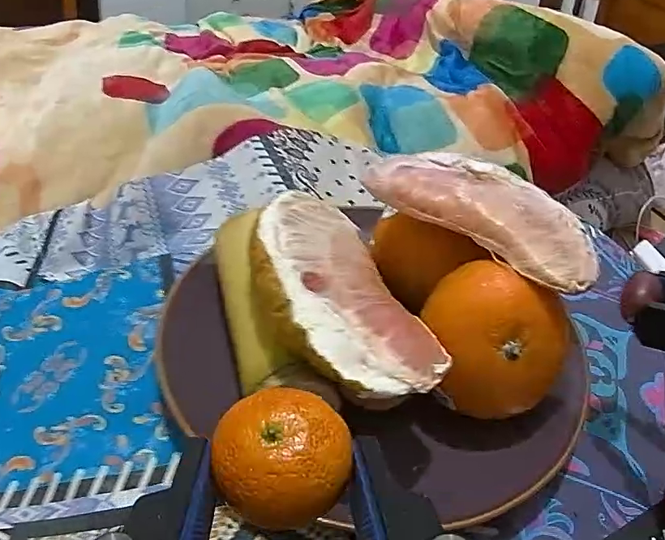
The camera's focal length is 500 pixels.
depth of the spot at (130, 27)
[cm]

74.9cm.

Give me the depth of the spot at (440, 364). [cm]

It's roughly 15.7cm from the lens.

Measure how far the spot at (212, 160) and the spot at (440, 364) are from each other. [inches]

It comes to 12.5in.

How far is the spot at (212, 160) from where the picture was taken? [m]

0.415m.

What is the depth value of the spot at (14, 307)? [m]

That's 0.219m.

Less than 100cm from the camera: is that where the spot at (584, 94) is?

yes

